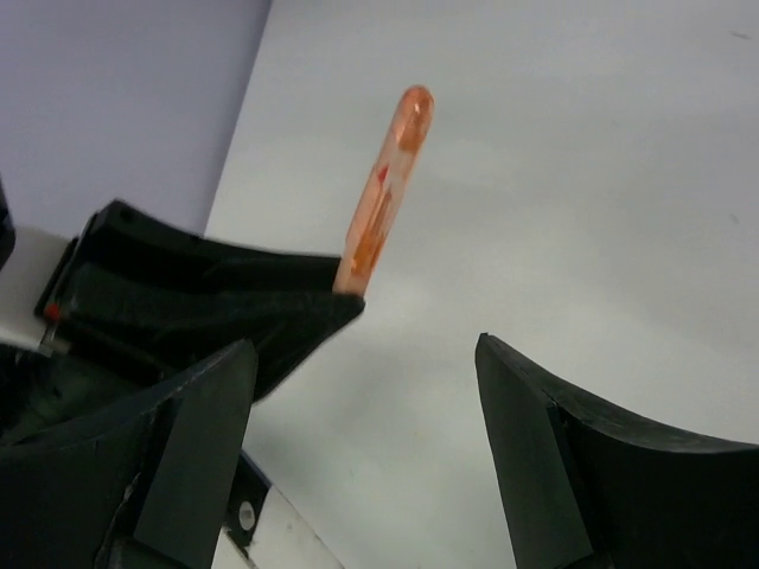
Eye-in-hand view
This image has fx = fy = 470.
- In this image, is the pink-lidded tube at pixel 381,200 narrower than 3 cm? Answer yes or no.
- Yes.
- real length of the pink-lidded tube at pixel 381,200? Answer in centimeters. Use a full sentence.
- From one end to the other, the pink-lidded tube at pixel 381,200 is roughly 9.8 cm.
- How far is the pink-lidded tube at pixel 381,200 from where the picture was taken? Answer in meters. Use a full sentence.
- From the viewpoint of this photo, the pink-lidded tube at pixel 381,200 is 0.192 m away.
